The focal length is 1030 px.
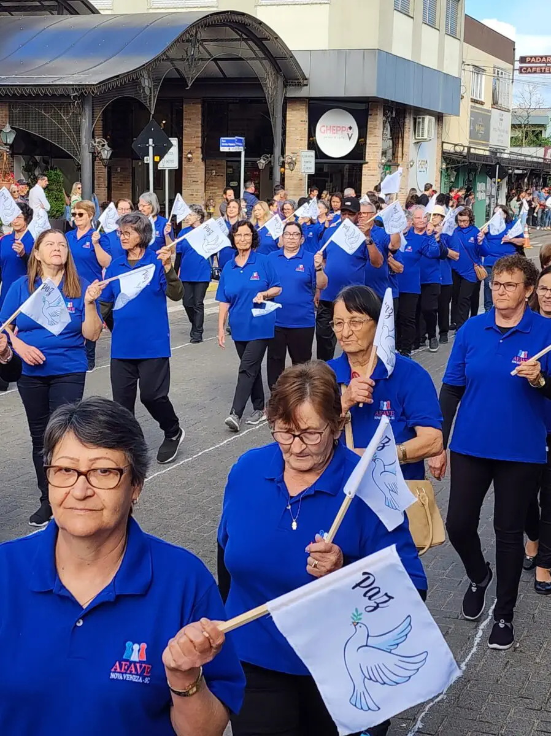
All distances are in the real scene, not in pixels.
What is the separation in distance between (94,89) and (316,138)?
46.7 ft

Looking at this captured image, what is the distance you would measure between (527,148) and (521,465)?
64602 millimetres

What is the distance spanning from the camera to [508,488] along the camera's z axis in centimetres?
512

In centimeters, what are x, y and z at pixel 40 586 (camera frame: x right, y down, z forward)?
(-54, 51, 239)

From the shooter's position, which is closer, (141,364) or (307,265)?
(141,364)

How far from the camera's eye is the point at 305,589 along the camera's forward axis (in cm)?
238

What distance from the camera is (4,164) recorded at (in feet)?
86.8

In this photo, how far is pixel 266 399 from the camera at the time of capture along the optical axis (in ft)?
37.3

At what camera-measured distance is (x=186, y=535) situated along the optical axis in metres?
6.74

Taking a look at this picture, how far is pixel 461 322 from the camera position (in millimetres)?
15812

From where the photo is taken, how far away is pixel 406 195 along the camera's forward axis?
37.9 metres

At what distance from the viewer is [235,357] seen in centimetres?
1385

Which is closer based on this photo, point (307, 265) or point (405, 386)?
point (405, 386)

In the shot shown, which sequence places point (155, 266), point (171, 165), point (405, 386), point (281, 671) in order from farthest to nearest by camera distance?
point (171, 165) > point (155, 266) > point (405, 386) > point (281, 671)

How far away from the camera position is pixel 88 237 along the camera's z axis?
11562mm

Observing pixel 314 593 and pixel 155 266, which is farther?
pixel 155 266

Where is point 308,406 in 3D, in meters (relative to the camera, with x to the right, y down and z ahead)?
(0.11, 0.13, 3.37)

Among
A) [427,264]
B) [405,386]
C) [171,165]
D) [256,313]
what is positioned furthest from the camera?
[171,165]

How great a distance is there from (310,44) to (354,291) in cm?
3049

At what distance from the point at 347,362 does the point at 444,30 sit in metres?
38.4

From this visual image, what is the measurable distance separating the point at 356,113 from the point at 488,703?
1247 inches

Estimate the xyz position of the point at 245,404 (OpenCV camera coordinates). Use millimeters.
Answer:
(-291, 350, 9867)

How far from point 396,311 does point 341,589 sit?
38.1 ft
